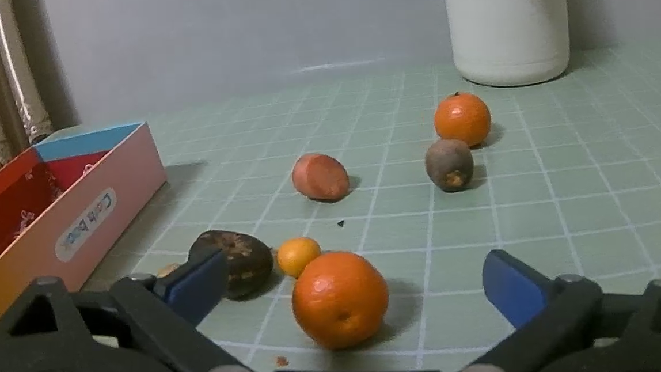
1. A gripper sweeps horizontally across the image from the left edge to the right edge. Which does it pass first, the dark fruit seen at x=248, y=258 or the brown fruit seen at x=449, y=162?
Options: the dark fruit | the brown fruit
the dark fruit
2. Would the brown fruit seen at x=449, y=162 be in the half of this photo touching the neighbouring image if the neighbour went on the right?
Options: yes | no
yes
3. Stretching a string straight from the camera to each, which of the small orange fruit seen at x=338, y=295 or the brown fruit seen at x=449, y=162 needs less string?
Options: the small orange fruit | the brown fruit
the small orange fruit
